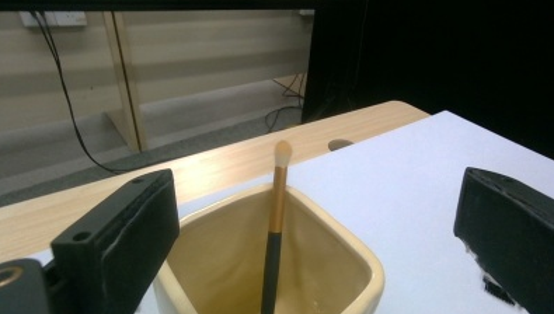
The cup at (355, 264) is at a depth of 0.141 m.
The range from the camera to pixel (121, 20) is 1.140 m.
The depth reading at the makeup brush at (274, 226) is 0.160 m.
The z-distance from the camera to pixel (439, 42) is 1.101 m.
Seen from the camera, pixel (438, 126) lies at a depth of 0.500 m.
